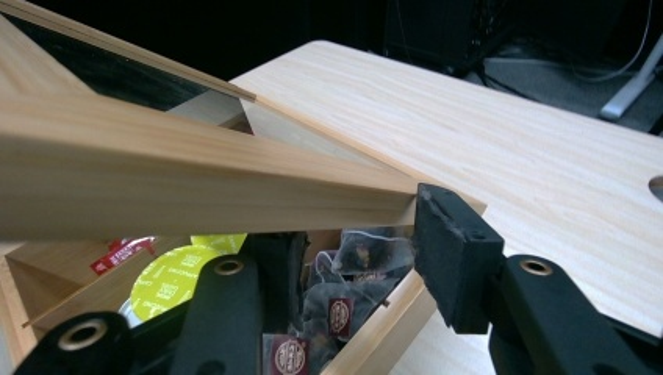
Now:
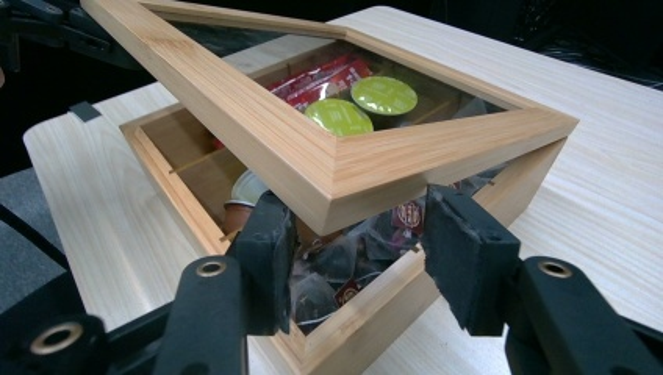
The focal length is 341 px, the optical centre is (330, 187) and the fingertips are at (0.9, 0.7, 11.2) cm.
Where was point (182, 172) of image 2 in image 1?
[40, 321]
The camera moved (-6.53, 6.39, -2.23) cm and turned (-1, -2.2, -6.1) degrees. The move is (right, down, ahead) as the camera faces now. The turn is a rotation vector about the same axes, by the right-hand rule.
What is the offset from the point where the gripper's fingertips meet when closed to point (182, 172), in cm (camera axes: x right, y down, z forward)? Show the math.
Match in image 1: (40, 321)
Lens distortion: small
Corrected for the turn = (40, 321) rotated by (1, 2.2, 6.1) degrees = (52, 280)
Disparity in x = 52 - 182 = -130 px
Pixels from centre = 52 - 330 = -278 px
Depth = (focal length * move right - pixels from centre * move ahead) / disparity = (341 * (-6.53) - (-278) * (-2.23)) / (-130) = (-2226.73 - 619.94) / (-130) = -2846.67 / (-130) = 21.9 cm
Right of the camera = (x - centre x) * depth / focal length = (182 - 330) * 21.9 / 341 = -9.5 cm
Down from the camera = (y - centre y) * depth / focal length = (172 - 187) * 21.9 / 341 = -1.0 cm
From the fingertips = (right, down, depth) - fingertips = (-9.5, -1.0, 21.9) - (0.9, 0.7, 11.2) = (-10.4, -1.7, 10.7) cm
Between the fingers? no
